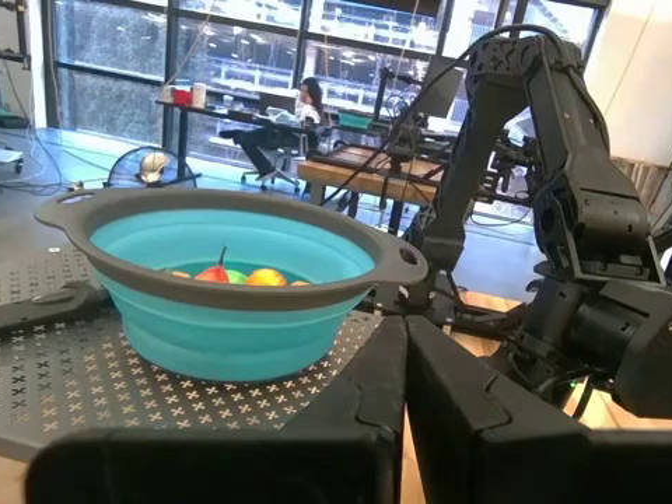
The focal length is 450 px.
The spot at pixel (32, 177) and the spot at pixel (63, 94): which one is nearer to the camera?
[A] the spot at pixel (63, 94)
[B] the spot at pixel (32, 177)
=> B
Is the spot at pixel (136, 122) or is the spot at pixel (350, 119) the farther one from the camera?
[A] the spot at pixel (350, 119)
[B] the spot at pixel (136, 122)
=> B
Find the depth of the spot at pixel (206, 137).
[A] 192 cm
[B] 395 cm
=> B
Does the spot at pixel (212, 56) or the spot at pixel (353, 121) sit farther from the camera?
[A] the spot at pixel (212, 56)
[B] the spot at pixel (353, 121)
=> A
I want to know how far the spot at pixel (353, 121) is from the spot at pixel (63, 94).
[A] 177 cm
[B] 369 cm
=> B
